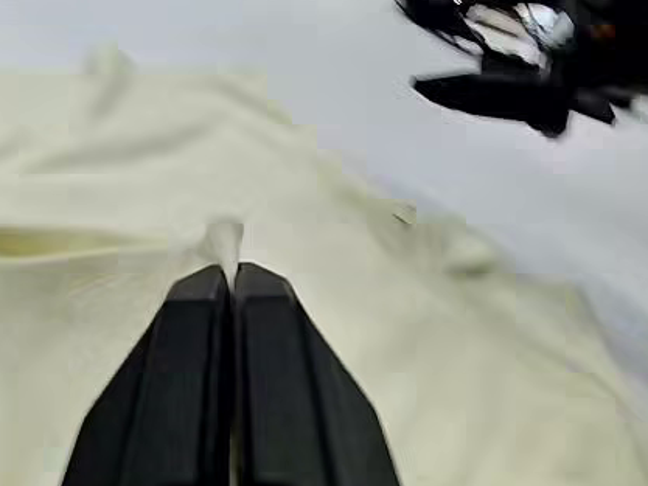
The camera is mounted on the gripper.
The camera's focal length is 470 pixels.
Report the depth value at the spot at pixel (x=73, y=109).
~333 millimeters
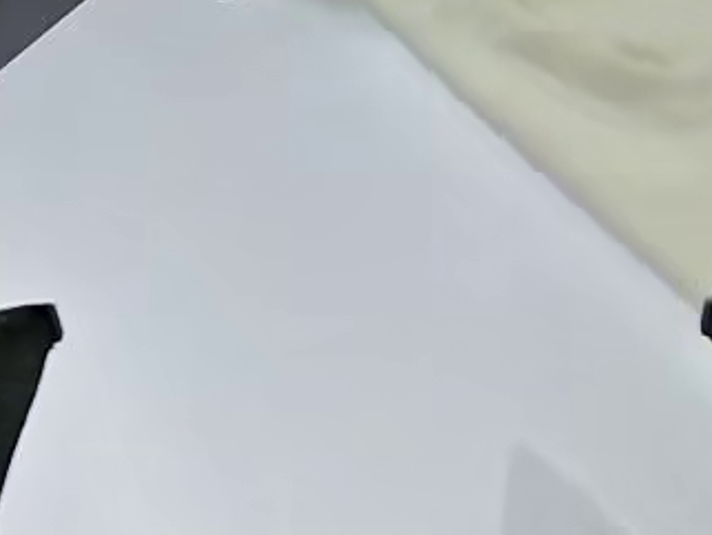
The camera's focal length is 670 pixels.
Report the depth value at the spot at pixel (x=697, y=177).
~180 millimeters
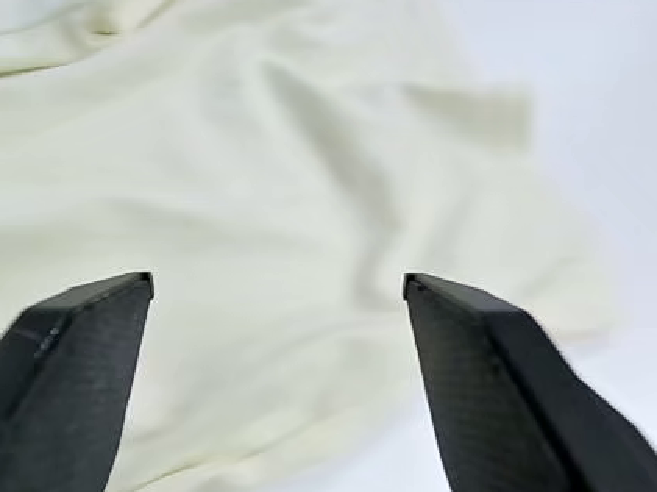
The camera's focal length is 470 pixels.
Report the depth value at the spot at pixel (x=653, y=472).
~58 millimeters
